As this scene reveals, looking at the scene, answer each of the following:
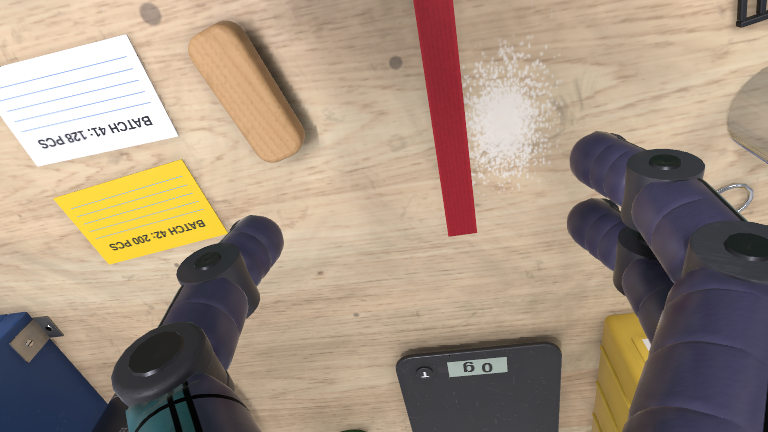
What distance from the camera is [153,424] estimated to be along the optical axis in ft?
0.179

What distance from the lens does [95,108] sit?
0.330 metres

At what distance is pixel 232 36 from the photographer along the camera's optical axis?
269mm

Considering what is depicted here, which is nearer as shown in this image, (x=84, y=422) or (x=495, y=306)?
(x=495, y=306)

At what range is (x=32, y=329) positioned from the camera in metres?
0.458

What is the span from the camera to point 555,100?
31.8cm

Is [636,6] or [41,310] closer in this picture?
[636,6]

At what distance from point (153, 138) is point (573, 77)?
315 millimetres

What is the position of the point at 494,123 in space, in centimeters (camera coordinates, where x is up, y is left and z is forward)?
(6.9, -8.2, 32.8)

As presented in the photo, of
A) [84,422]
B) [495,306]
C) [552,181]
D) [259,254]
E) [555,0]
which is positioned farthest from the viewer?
[84,422]

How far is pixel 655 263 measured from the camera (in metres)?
0.073

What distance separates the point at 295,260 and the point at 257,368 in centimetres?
16.9

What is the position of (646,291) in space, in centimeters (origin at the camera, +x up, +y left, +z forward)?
(-1.2, -4.2, 7.1)

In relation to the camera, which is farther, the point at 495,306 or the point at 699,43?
the point at 495,306

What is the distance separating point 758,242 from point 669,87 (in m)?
0.317

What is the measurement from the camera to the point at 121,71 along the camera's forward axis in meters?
0.314

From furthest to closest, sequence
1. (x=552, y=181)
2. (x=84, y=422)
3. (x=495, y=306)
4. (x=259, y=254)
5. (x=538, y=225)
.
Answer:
(x=84, y=422) > (x=495, y=306) > (x=538, y=225) > (x=552, y=181) > (x=259, y=254)

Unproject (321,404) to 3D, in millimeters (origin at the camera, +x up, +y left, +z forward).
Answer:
(-227, 75, 531)

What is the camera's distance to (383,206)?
14.66 inches

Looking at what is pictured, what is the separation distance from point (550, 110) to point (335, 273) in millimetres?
232

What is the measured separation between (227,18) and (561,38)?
223 mm

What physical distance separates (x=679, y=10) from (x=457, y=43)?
142mm

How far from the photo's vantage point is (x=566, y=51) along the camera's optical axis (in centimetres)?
29.9
